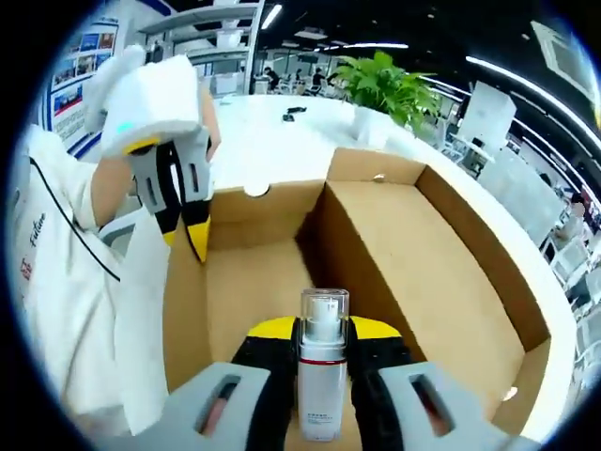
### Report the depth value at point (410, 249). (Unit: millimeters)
167 millimeters

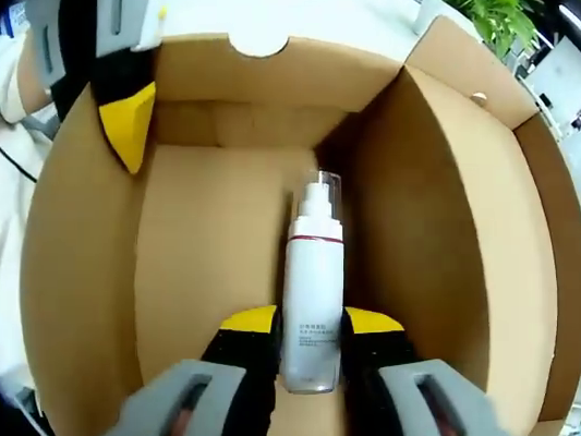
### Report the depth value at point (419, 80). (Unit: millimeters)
87 millimeters

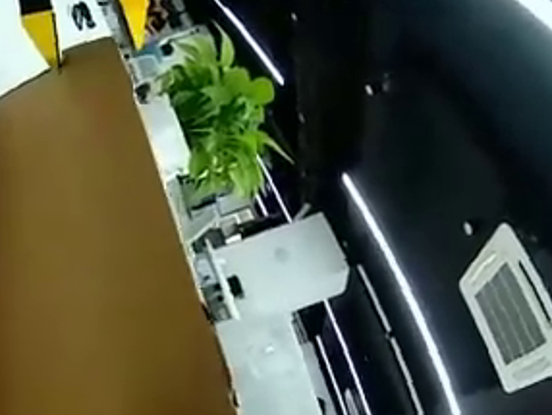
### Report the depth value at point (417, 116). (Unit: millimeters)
3124 millimeters

